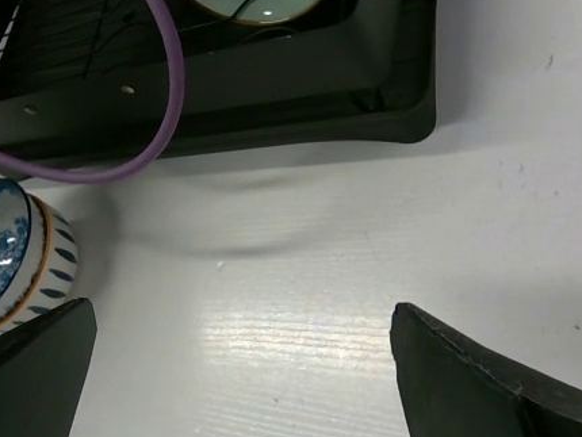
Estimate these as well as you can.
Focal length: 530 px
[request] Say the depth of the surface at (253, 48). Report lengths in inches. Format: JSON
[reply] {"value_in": 11}
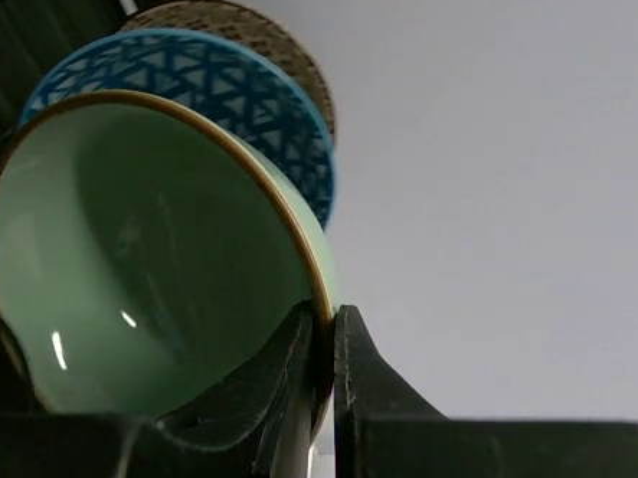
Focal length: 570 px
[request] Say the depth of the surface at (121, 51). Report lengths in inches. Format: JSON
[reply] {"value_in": 8}
